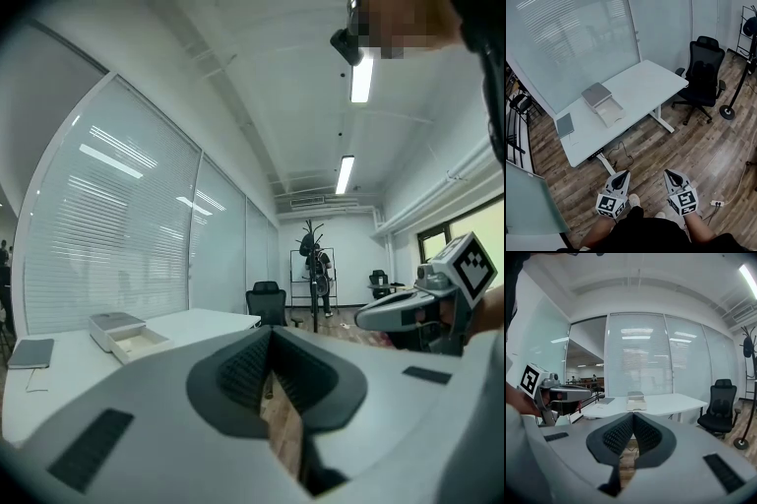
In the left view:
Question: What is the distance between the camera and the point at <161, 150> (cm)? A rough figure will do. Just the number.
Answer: 95

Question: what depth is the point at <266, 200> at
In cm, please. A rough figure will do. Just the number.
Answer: 317

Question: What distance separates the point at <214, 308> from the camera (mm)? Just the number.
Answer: 1444

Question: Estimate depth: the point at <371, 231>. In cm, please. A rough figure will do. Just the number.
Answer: 310

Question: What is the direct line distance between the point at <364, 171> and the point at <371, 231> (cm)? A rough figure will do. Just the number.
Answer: 154

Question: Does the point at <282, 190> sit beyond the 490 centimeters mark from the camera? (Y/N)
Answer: N

